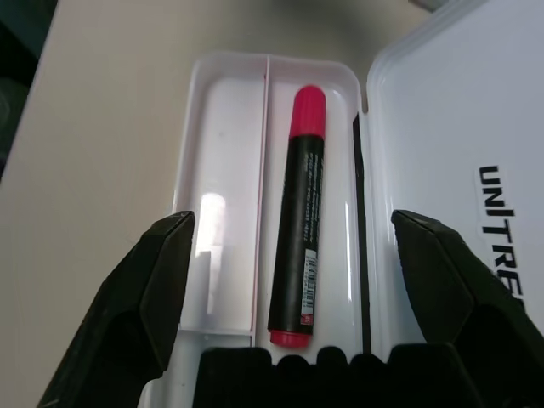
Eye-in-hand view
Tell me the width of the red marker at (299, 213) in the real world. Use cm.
1.7
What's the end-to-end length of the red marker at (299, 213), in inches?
4.9
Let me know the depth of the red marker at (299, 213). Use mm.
147
